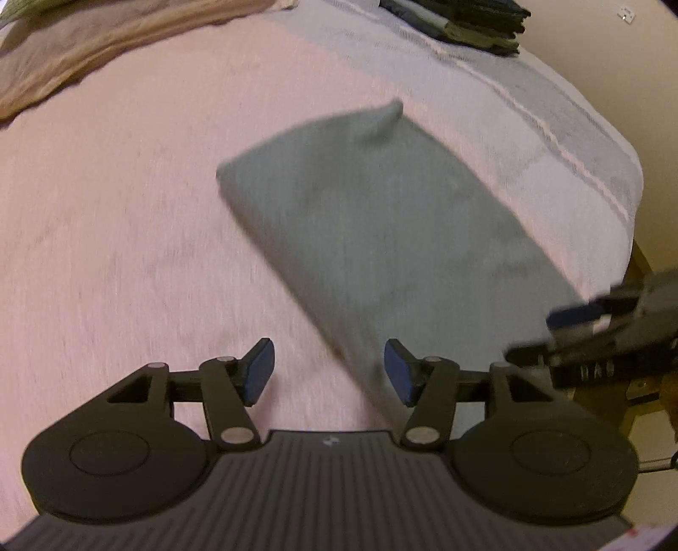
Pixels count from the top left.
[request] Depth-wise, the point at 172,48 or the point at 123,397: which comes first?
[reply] the point at 123,397
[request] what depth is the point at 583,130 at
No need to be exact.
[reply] 46 cm
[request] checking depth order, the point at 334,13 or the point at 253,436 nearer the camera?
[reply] the point at 253,436
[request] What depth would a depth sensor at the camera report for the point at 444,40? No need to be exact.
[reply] 50 cm
